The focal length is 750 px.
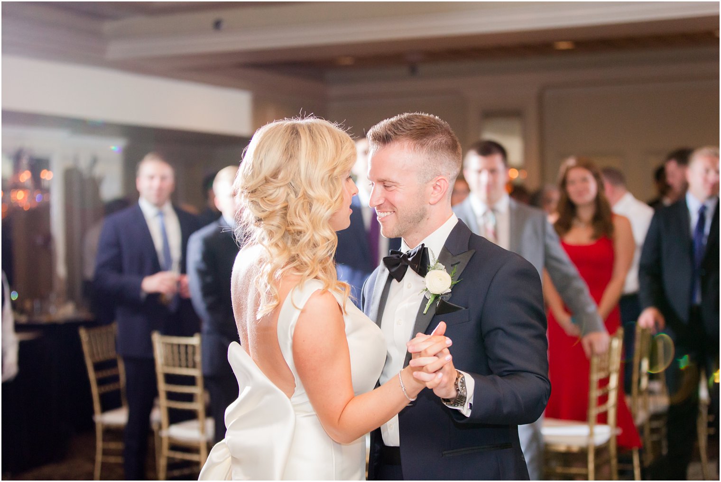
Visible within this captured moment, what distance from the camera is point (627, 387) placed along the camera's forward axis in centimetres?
568

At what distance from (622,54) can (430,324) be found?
8534 mm

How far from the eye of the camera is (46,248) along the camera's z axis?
23.4 ft

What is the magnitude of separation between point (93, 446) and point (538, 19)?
15.7ft

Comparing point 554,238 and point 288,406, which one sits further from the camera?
point 554,238

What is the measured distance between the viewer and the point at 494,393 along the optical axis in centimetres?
180

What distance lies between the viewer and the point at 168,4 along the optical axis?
19.9 ft

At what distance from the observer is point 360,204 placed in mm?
4523

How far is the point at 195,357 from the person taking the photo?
14.8 ft

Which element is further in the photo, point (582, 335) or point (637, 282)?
point (637, 282)

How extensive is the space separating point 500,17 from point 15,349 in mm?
4023

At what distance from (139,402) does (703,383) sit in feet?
12.8

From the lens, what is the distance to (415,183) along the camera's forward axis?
83.4 inches

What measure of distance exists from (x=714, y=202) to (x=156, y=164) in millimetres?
3695

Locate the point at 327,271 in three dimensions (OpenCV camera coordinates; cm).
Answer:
(-9, 8, 193)

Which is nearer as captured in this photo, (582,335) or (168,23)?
(582,335)

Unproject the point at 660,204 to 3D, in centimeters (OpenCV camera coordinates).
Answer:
(276, -34, 686)

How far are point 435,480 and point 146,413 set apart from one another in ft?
10.2

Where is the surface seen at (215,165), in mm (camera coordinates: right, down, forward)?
(-1788, -933, 9203)

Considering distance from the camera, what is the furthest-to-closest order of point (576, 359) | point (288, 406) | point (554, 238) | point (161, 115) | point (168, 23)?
point (161, 115)
point (168, 23)
point (576, 359)
point (554, 238)
point (288, 406)

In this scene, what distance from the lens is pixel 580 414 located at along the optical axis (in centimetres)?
482

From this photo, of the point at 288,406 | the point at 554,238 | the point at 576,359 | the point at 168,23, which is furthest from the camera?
the point at 168,23

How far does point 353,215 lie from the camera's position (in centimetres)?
443
